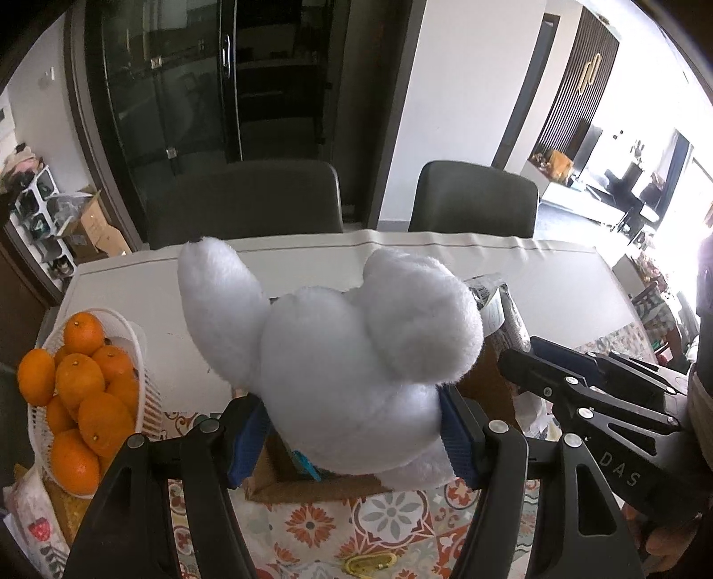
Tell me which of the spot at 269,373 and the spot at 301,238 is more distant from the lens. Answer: The spot at 301,238.
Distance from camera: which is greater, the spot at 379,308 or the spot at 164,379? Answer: The spot at 164,379.
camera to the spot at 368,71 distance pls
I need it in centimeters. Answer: About 94.8 cm.
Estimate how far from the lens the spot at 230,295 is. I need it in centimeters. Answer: About 8.2 cm.
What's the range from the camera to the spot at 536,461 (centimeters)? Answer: About 6.0 cm.
